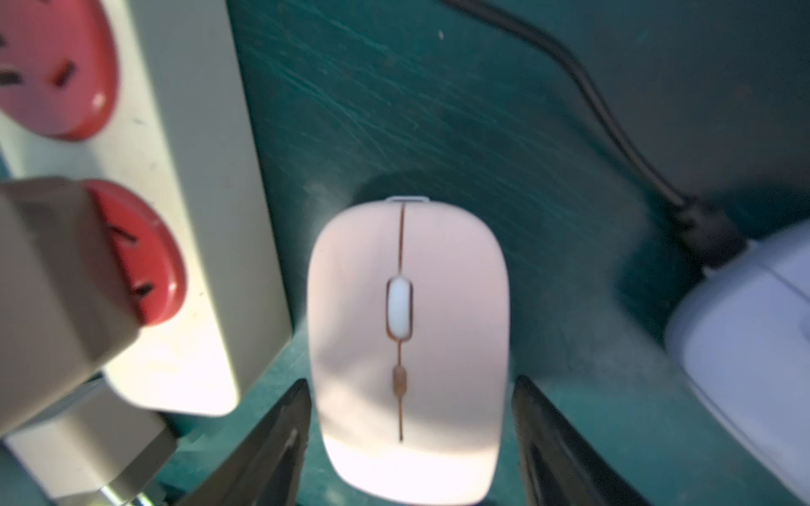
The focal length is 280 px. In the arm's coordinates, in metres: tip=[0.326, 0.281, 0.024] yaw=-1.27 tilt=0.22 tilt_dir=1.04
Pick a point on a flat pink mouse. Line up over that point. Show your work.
Flat pink mouse: at (408, 329)
Where the gripper would land: (410, 376)
Error right in the picture ≈ 0.003 m
Error up in the picture ≈ 0.036 m
Picture right, in the arm's axes = (cos(yaw), sin(yaw)) = (cos(-1.27), sin(-1.27)) = (0.296, -0.955)
Picture up, in the arm's axes = (-sin(yaw), cos(yaw)) = (0.955, 0.296)
Move = error right · picture right + error up · picture up = 0.003 · (0.296, -0.955) + 0.036 · (0.955, 0.296) = (0.035, 0.008) m
Goal = tip + move = (0.326, 0.281) + (0.035, 0.008) = (0.361, 0.289) m
Length of the move = √(0.035² + 0.008²) = 0.036 m
Lined up before the move (within 0.02 m)? 0.036 ≥ 0.02, so no
